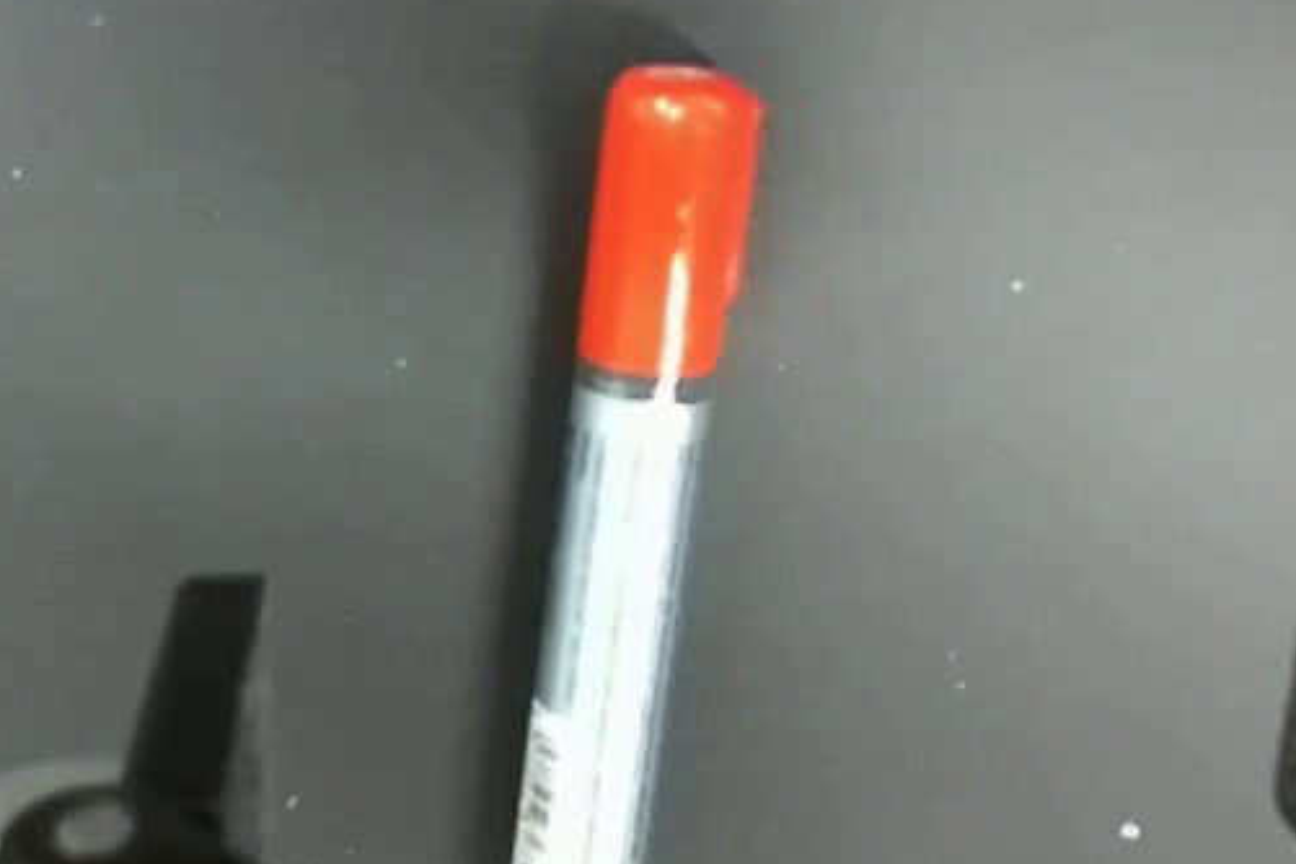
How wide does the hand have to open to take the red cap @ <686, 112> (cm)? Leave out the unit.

1.9

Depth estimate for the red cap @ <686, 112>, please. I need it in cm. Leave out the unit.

22.7

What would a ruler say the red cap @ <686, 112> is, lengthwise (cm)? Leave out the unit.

3.9

